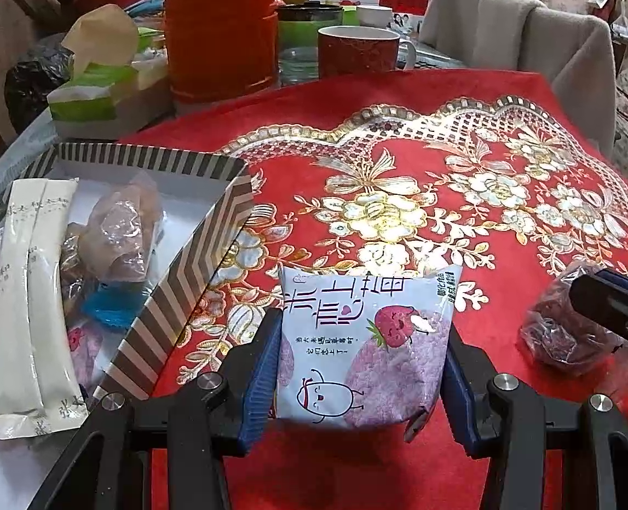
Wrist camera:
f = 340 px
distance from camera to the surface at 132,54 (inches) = 11.0
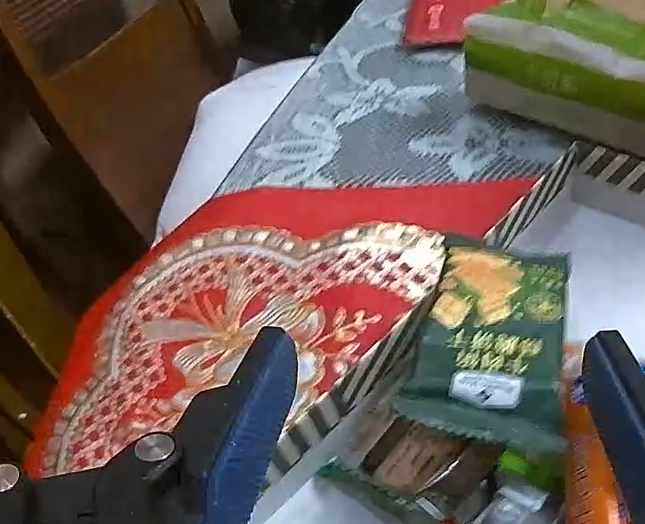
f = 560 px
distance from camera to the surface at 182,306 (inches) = 11.4
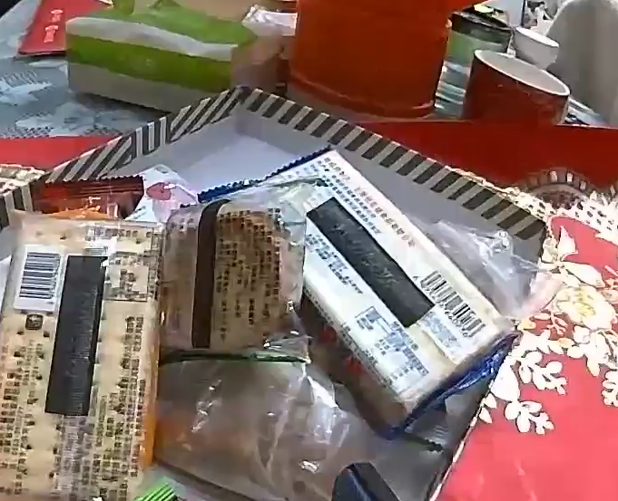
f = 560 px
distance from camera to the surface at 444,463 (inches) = 7.1
